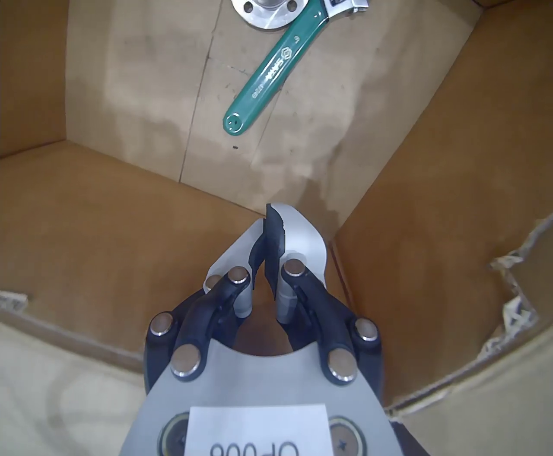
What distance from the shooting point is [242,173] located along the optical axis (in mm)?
196

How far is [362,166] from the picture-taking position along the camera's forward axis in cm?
18.6

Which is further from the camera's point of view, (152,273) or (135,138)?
(135,138)

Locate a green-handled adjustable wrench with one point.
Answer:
(268,81)

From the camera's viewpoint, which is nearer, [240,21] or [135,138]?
[240,21]

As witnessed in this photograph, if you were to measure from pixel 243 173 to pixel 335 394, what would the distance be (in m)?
0.18

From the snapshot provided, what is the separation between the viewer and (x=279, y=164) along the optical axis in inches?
7.48

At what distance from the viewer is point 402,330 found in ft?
0.38

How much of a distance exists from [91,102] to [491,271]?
0.30m

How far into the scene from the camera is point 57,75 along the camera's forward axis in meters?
0.15

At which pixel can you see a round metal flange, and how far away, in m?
(270, 11), 0.131 m

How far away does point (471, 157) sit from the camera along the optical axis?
10.9 cm

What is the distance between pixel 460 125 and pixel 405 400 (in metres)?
0.16

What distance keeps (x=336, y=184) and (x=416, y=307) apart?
0.390ft

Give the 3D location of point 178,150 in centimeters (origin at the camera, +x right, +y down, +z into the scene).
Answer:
(-8.5, -6.3, 18.9)

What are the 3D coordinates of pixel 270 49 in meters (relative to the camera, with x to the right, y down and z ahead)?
(0.000, -0.125, 0.147)

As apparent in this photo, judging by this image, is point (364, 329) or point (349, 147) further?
point (349, 147)

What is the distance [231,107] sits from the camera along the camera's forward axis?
0.526 feet

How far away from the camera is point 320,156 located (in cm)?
18.4
